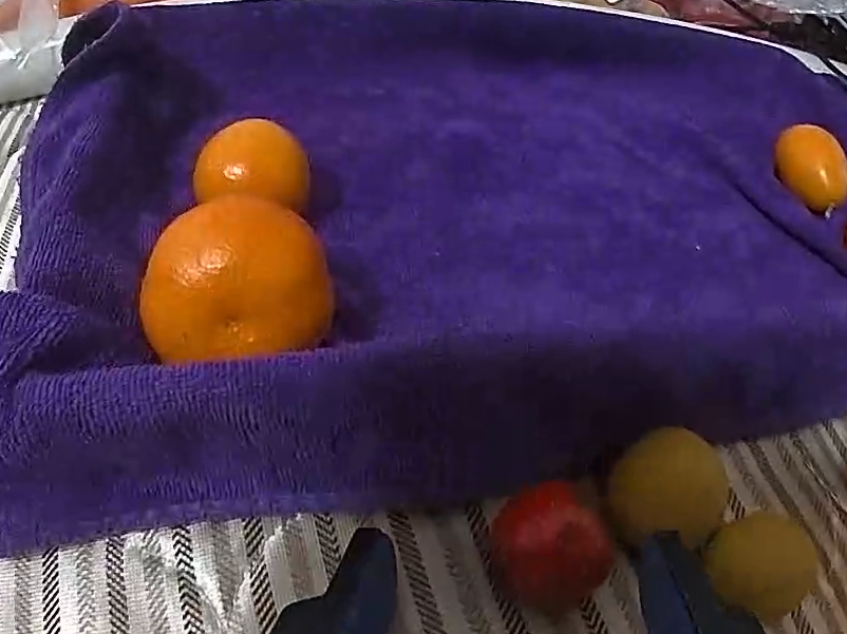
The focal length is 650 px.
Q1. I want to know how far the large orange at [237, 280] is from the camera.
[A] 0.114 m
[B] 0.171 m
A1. [A] 0.114 m

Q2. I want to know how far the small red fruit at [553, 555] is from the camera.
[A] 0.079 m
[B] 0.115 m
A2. [B] 0.115 m

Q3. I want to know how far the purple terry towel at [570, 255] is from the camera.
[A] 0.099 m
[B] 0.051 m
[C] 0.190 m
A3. [C] 0.190 m

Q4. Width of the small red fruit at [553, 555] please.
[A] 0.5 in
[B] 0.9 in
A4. [B] 0.9 in

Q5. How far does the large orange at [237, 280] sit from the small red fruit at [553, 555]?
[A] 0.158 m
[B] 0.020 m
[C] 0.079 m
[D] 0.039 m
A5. [C] 0.079 m

